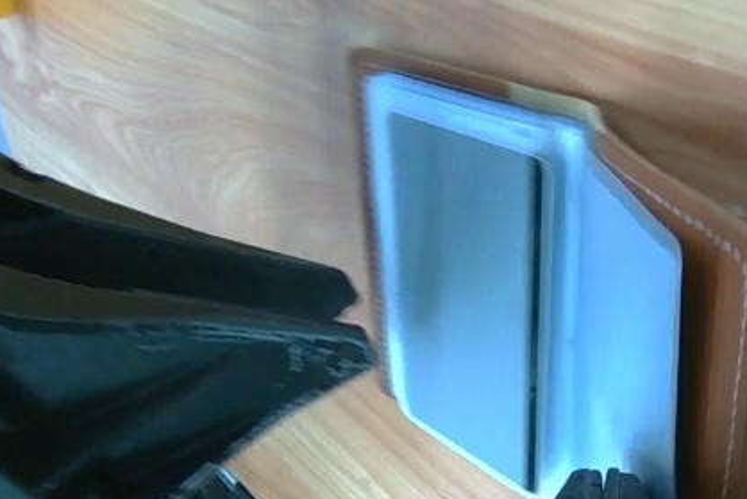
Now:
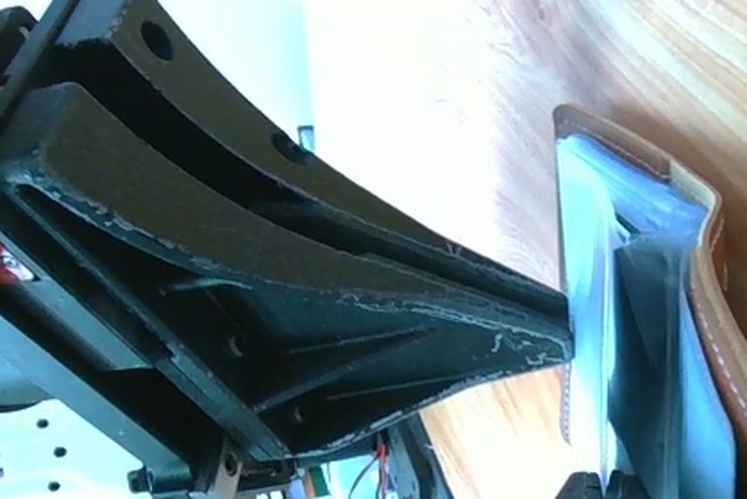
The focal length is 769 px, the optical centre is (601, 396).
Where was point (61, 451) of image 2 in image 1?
out of view
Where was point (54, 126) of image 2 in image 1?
out of view
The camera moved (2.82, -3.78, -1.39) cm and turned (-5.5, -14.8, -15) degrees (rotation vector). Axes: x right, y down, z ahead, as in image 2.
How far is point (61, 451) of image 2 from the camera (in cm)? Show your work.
In image 1: out of view, so can't triangulate
Depth: about 40.5 cm
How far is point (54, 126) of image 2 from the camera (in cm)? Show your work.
In image 1: out of view, so can't triangulate
Depth: about 12.6 cm
